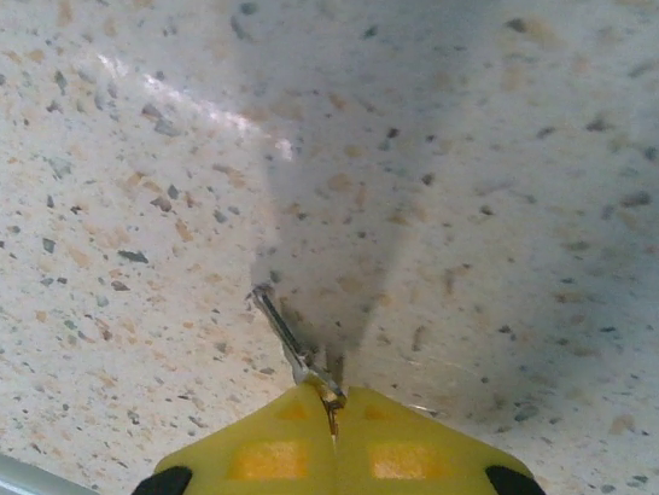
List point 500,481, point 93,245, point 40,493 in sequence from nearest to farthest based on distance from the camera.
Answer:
point 500,481
point 93,245
point 40,493

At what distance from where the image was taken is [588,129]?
60 mm

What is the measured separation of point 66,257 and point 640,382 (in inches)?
4.20

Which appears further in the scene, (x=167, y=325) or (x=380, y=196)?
(x=167, y=325)

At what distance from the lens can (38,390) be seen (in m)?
0.119

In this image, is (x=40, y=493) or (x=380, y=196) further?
(x=40, y=493)

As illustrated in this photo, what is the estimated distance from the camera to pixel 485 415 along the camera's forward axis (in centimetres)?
9.2

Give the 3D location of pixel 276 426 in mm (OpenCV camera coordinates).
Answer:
(-8, 29, 76)

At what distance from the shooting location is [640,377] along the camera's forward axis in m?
0.079

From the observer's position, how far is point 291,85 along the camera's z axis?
2.53 inches

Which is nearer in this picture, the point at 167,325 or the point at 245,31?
the point at 245,31

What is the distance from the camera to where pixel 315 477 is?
2.45 inches

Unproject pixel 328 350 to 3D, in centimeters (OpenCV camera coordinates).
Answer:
(0.0, 2.0, 9.1)

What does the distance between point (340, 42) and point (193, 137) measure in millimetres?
27

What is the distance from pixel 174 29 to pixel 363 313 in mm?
53

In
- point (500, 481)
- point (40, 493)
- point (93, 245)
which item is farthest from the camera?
point (40, 493)

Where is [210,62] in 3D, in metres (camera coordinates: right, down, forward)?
(-0.016, -0.026, 0.065)

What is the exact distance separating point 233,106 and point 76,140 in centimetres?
2.9

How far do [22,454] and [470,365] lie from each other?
5.30 inches

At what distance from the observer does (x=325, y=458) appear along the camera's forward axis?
0.218 feet

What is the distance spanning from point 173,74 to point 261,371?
60mm

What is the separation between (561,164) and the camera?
6.3 centimetres

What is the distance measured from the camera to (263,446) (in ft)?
0.238
